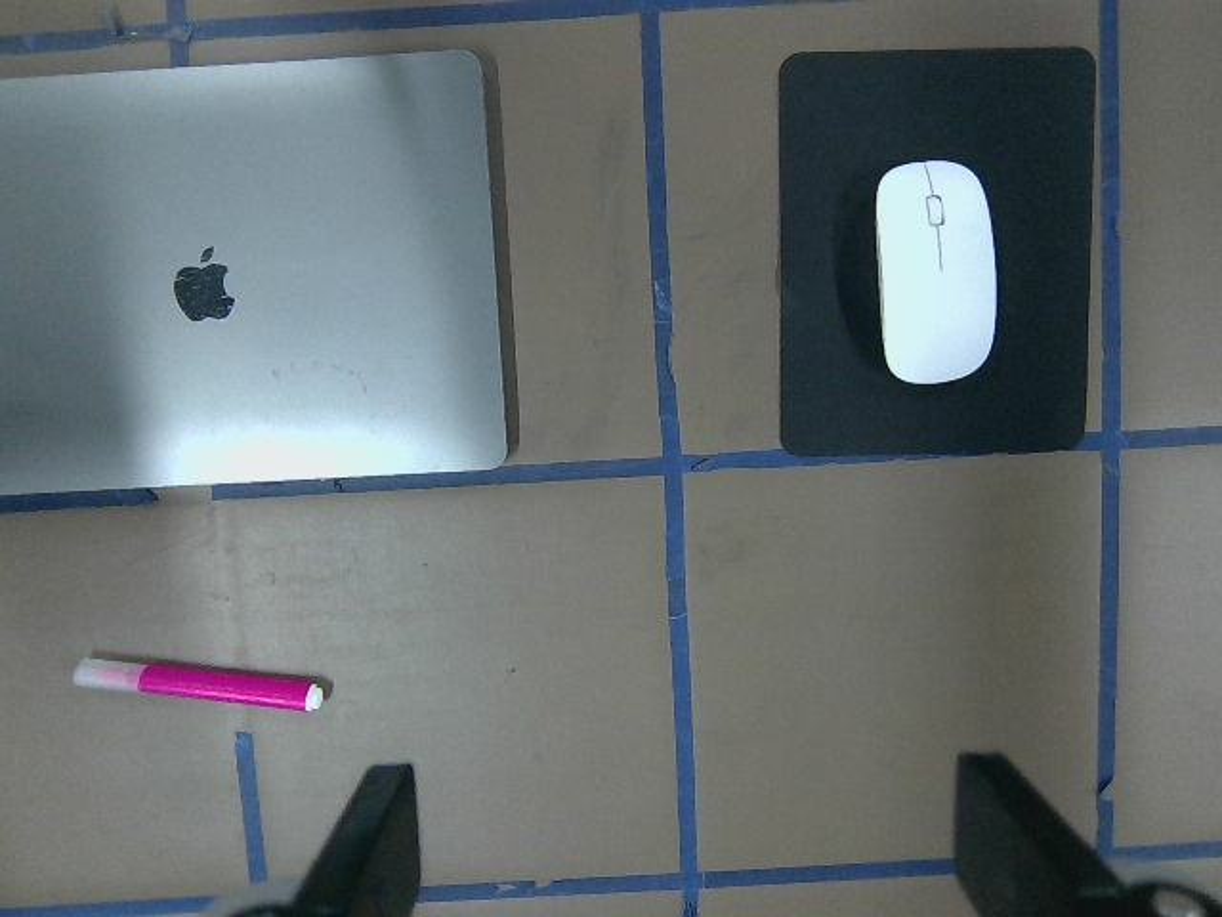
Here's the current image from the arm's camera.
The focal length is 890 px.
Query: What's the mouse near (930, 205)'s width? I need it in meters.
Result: 0.06 m
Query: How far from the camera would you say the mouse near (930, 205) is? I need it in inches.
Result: 17 in
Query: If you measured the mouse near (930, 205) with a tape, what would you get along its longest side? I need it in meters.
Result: 0.11 m
